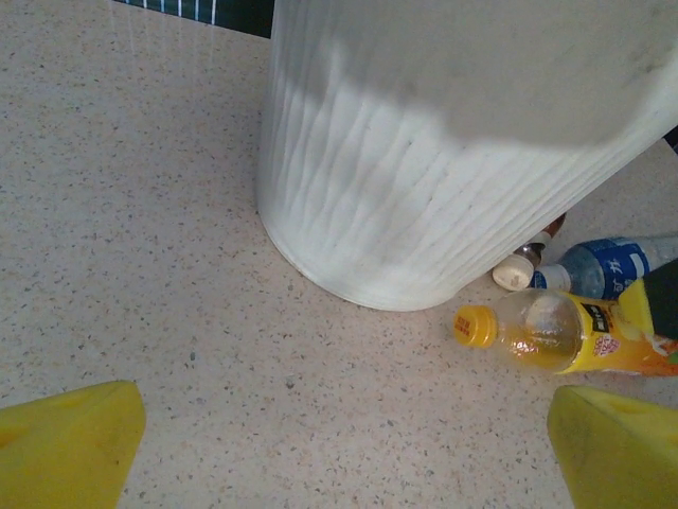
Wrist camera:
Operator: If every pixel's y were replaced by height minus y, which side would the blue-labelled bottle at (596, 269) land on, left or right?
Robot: right
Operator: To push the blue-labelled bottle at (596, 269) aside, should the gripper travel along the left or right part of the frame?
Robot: right
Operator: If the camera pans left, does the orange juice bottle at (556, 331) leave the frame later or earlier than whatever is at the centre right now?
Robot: earlier
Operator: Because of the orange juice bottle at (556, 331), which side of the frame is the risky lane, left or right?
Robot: right
